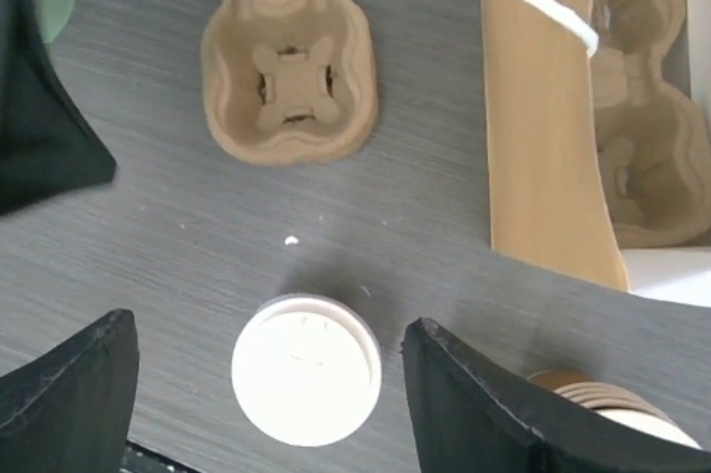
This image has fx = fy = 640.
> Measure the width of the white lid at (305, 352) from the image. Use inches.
roughly 3.4 in
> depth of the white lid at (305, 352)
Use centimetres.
About 36.9 cm from the camera.
